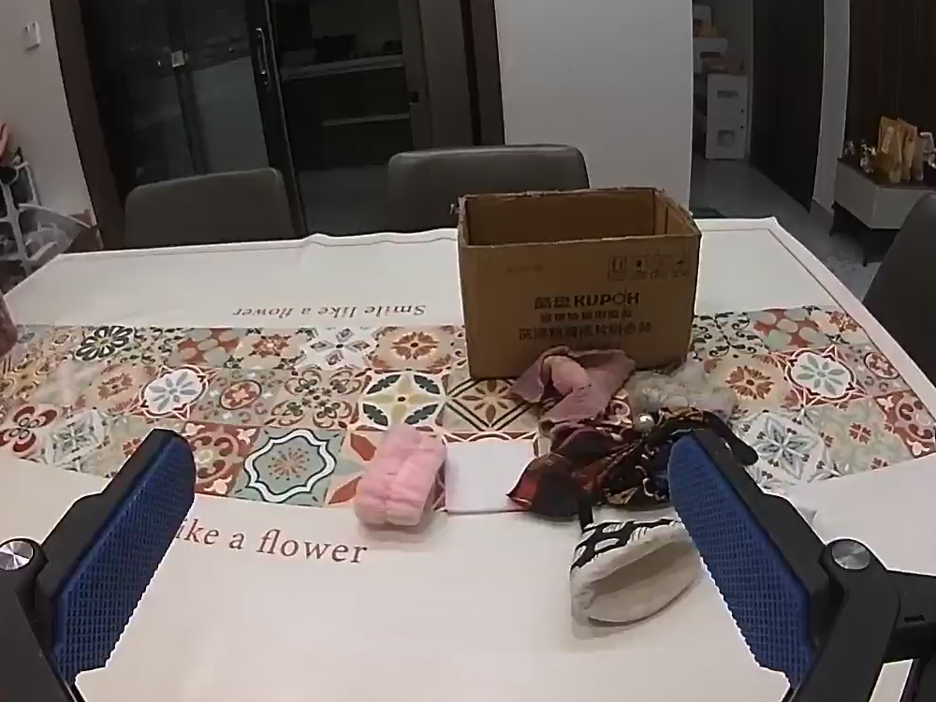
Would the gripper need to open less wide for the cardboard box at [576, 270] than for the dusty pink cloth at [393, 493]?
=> no
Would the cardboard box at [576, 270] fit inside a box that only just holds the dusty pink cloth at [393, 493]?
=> no
